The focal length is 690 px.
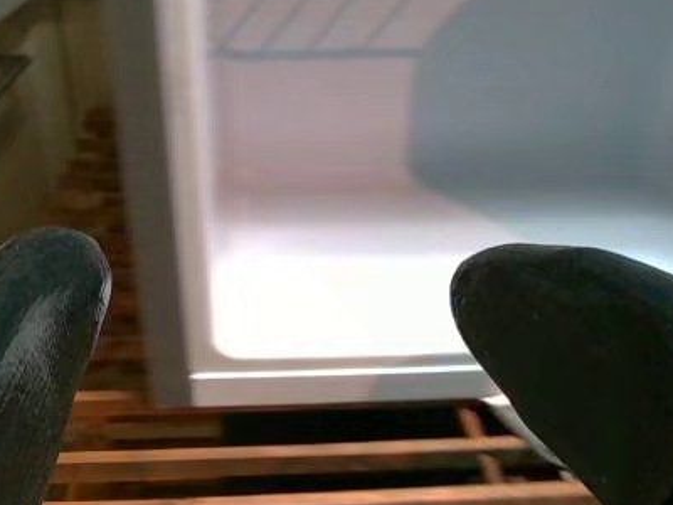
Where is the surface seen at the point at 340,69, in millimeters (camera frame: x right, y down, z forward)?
(3, -127, 470)

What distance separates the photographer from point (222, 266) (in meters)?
0.412

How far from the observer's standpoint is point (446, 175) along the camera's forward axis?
0.521 metres

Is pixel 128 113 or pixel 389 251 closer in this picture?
pixel 128 113

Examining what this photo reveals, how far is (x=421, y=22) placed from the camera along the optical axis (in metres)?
0.460

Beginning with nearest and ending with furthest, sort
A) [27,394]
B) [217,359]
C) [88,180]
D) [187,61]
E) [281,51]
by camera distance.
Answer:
[27,394] < [187,61] < [217,359] < [281,51] < [88,180]

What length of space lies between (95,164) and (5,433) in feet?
1.924

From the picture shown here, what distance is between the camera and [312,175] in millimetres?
504

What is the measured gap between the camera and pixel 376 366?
0.371 m

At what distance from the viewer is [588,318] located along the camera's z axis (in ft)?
0.265

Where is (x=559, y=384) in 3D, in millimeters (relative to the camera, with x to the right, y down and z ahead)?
(27, 16, 87)

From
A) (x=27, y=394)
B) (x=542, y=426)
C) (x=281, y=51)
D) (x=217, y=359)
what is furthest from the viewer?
(x=281, y=51)

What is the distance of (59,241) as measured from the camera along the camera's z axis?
8.8 centimetres

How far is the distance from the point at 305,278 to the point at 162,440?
123 mm

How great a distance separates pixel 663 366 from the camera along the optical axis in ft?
0.232

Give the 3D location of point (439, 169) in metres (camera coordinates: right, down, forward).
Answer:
(0.076, -0.063, 0.519)

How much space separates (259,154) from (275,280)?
0.120m

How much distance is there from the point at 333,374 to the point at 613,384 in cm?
29.3

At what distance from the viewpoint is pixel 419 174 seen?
0.518 meters

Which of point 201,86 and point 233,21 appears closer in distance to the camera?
point 201,86

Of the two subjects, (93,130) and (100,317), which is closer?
(100,317)

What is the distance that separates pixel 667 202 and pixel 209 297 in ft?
1.123

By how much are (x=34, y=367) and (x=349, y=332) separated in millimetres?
315
